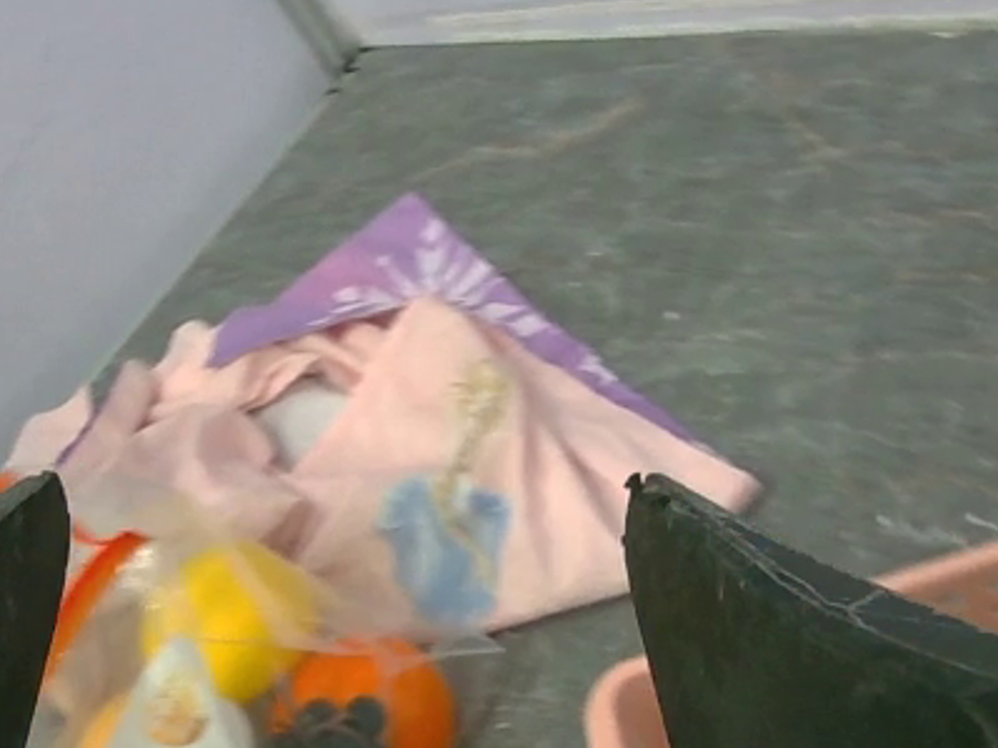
### To get my fingers lined up with the yellow fruit at (236, 599), which way and how far do I move sideways (millimetres)?
49 left

### How far is it, along the gripper's heading, from the fingertips to the yellow fruit at (236, 599) (millimetres)? Digits only.
110

### How far are the fingers' ends from the orange at (391, 671) (millimetres)? Digits only.
286

